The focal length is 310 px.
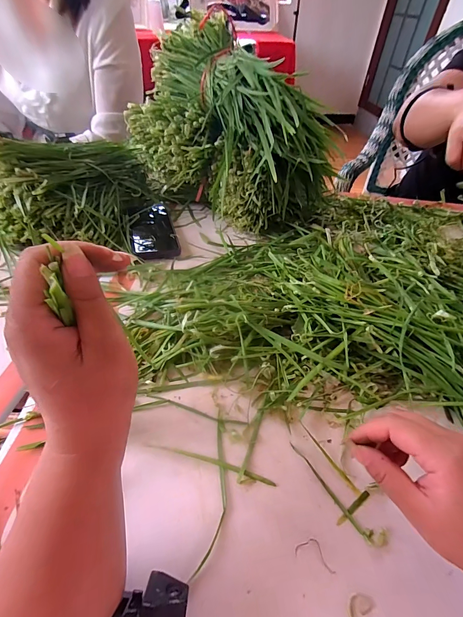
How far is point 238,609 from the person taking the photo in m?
0.239

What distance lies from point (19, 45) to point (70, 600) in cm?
103.0

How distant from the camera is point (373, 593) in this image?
24.9cm

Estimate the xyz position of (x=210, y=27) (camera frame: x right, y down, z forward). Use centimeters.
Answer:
(-3.5, -46.5, 52.2)

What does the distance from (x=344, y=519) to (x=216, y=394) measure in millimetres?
171

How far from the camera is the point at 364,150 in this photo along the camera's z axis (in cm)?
119.8

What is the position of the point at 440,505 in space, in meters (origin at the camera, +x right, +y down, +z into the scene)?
(0.144, 0.136, 0.214)

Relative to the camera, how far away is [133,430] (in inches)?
12.56

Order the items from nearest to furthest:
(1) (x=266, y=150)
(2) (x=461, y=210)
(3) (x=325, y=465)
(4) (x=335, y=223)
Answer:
(3) (x=325, y=465) < (1) (x=266, y=150) < (4) (x=335, y=223) < (2) (x=461, y=210)

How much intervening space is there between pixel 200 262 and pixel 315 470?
13.76 inches

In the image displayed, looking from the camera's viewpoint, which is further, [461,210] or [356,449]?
[461,210]

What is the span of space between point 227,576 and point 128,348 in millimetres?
214

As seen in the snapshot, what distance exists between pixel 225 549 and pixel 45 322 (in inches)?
9.48

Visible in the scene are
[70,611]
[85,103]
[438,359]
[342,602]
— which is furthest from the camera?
[85,103]

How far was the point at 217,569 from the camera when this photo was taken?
9.98 inches

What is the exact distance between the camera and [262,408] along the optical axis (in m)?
0.344

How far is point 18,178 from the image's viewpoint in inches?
18.63

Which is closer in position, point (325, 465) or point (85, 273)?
point (85, 273)

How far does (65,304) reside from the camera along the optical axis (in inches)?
6.65

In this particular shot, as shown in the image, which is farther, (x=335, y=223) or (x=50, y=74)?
(x=50, y=74)

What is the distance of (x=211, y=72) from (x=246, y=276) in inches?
13.48

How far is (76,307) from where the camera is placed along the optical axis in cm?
17.9

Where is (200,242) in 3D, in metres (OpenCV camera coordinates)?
(-0.056, -0.118, 0.554)
